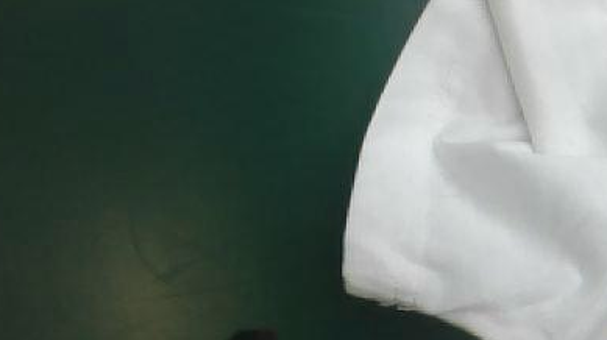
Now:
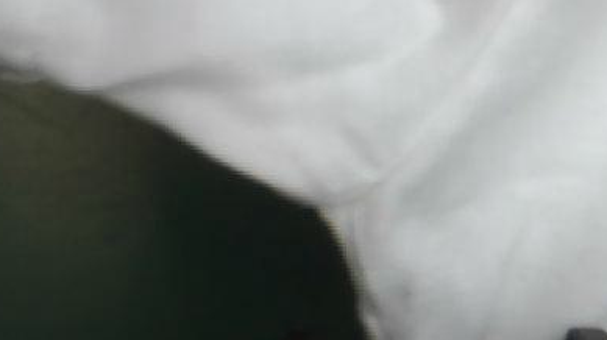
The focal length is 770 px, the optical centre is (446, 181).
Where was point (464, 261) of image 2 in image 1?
out of view
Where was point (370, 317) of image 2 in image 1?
out of view
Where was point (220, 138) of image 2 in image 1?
[489, 332]
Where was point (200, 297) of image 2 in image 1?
out of view
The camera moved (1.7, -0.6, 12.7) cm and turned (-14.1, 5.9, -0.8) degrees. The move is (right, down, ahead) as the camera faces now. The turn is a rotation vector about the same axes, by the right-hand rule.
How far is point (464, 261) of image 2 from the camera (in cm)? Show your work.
Match in image 1: out of view, so can't triangulate
Depth ~ 11.0 cm
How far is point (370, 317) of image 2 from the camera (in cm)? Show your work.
Match in image 1: out of view, so can't triangulate
Depth ~ 10.9 cm
